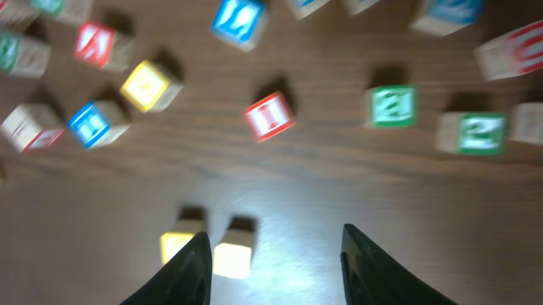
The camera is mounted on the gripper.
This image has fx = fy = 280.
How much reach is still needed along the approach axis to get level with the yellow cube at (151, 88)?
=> roughly 15.7 cm
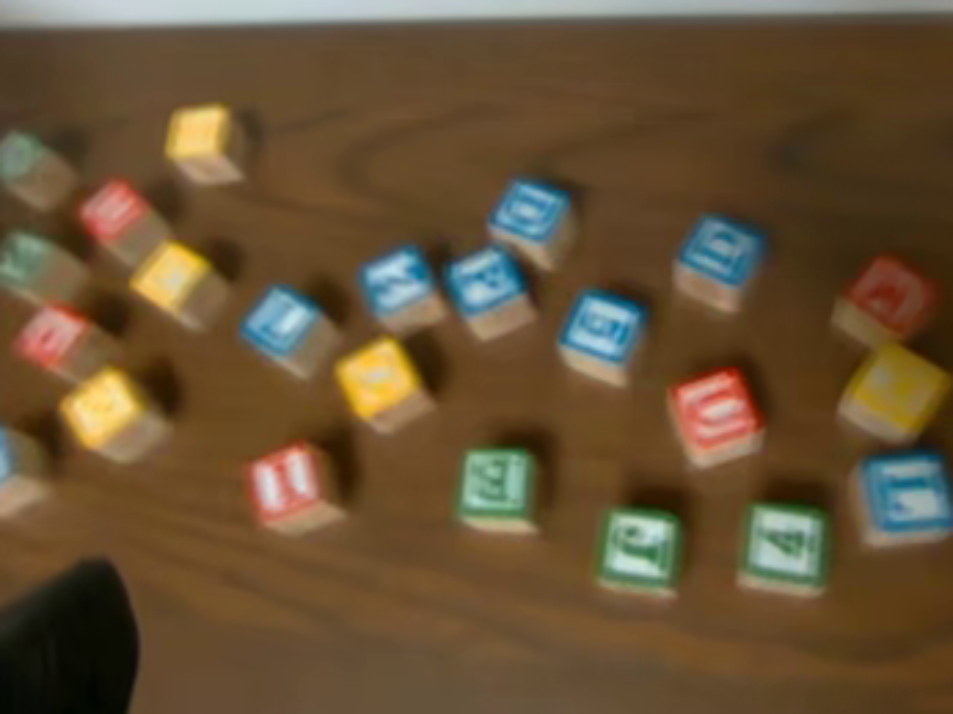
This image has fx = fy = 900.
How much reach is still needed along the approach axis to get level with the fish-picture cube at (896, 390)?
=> roughly 25.2 cm
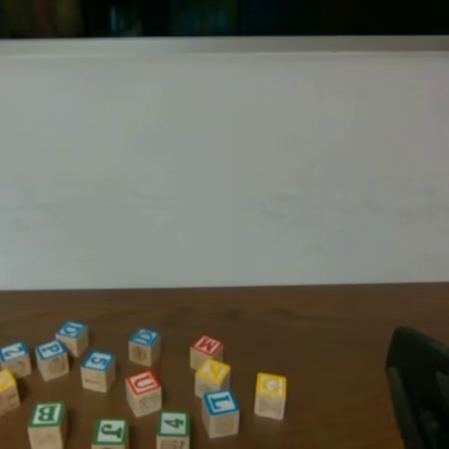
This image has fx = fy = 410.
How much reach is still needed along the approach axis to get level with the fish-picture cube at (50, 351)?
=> roughly 29.4 cm
